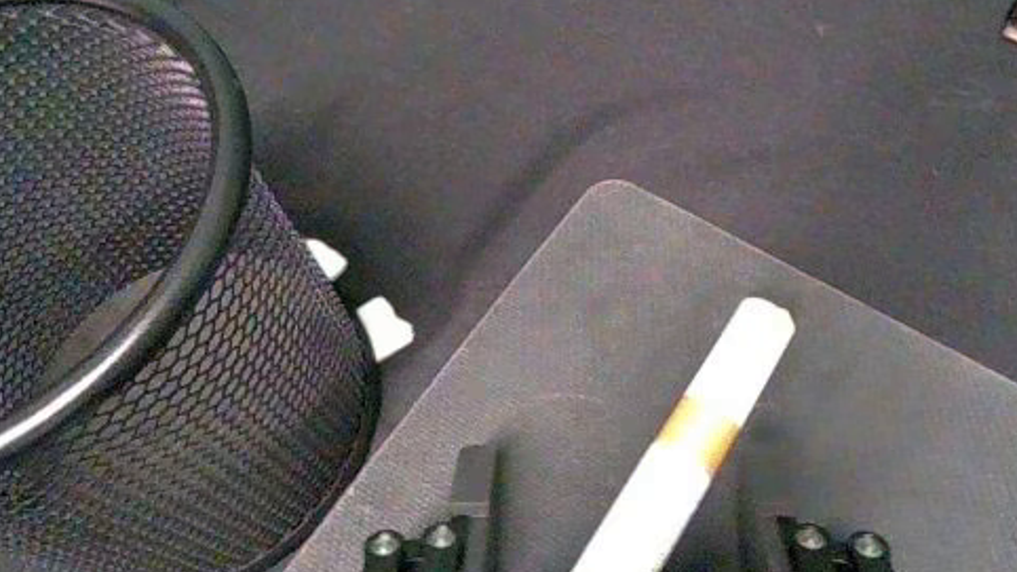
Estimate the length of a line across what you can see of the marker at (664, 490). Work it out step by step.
True size ~ 1.5 cm
Edges: (634, 471), (695, 509)
Apparent size = sqrt((695 - 634)**2 + (509 - 471)**2) = 72 px
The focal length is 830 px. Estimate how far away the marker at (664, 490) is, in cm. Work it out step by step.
Depth = focal length * true size / apparent size = 830 * 1.5 / 72 = 17.3 cm
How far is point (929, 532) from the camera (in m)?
0.178
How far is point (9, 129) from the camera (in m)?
0.153
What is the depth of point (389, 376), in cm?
20.3
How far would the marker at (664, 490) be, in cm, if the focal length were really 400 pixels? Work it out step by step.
Depth = focal length * true size / apparent size = 400 * 1.5 / 72 = 8.3 cm
